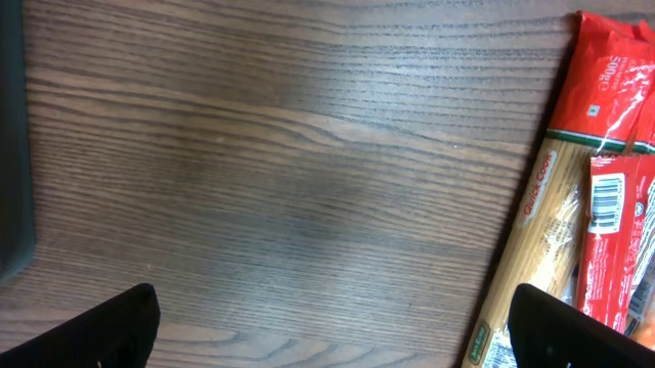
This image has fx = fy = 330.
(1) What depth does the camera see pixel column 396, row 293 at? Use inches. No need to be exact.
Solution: 9 in
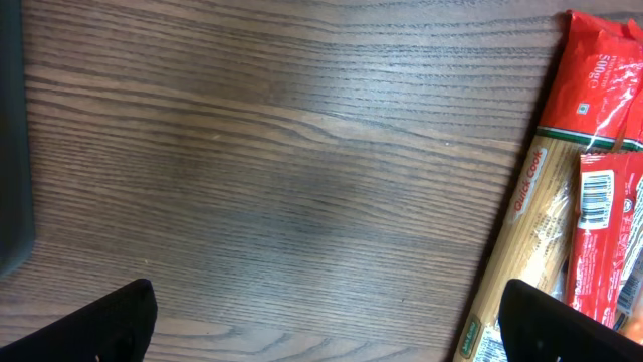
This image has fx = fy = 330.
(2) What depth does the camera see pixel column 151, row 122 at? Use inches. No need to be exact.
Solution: 8 in
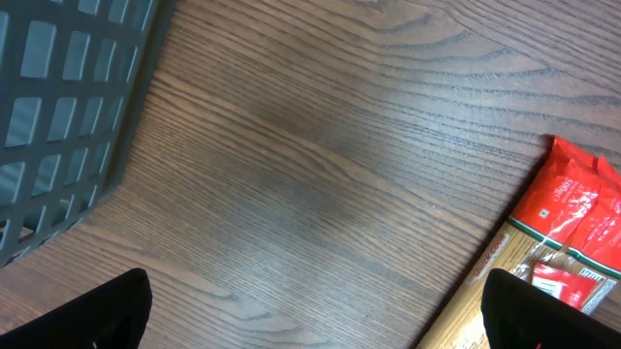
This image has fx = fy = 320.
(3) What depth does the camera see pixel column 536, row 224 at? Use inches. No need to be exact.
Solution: 9 in
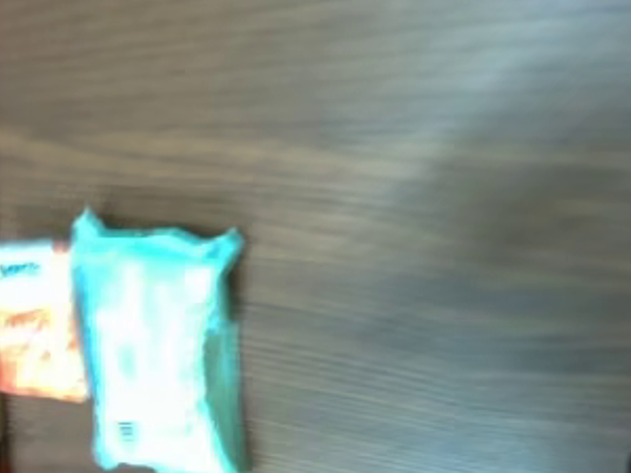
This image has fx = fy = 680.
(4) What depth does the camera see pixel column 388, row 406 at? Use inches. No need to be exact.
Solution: 12 in
